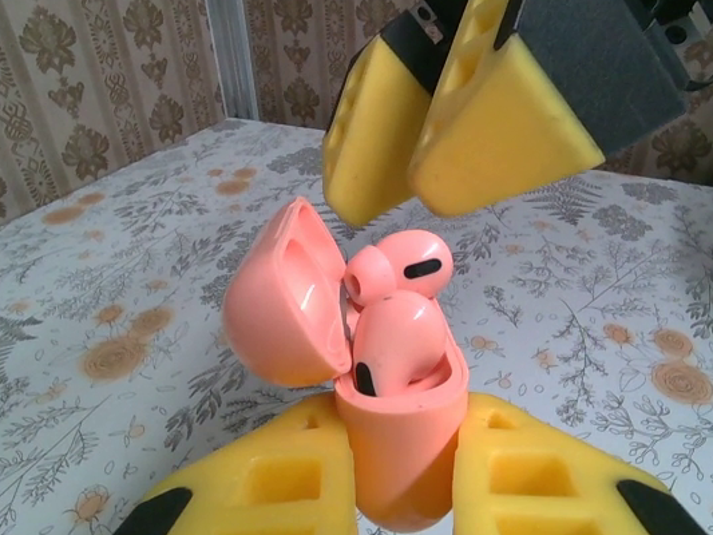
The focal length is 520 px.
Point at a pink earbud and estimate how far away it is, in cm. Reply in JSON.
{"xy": [399, 337], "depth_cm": 8.1}
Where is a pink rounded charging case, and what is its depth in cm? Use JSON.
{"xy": [284, 327], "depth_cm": 7.7}
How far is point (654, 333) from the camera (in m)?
0.40
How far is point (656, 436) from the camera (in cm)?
31.5
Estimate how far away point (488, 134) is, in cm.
11.2
